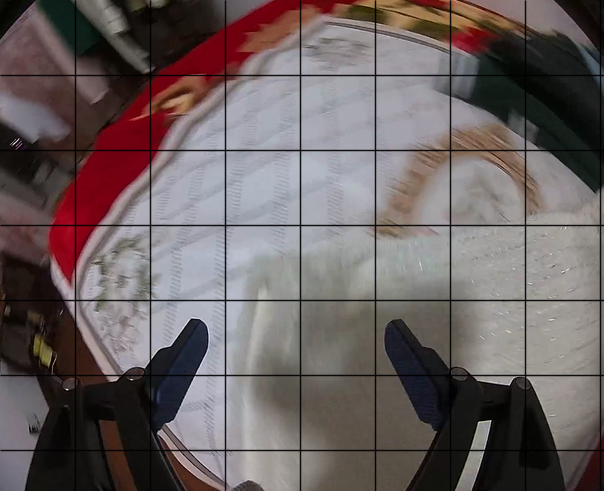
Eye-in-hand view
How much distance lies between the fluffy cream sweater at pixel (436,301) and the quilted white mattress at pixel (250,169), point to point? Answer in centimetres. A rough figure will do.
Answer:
25
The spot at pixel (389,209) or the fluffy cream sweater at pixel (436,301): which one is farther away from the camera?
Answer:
spot at pixel (389,209)
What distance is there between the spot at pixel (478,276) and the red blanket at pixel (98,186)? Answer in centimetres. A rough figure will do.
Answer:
57
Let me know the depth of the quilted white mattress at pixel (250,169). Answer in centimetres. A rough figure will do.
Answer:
29
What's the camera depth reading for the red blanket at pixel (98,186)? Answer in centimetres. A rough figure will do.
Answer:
34
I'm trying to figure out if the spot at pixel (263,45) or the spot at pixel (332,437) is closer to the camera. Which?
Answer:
spot at pixel (332,437)
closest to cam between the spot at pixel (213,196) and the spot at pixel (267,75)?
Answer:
spot at pixel (213,196)
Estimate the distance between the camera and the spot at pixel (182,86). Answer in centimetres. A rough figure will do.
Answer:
39
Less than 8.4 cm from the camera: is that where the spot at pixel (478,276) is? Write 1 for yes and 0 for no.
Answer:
0
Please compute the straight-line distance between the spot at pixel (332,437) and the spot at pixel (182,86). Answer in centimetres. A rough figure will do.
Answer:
60
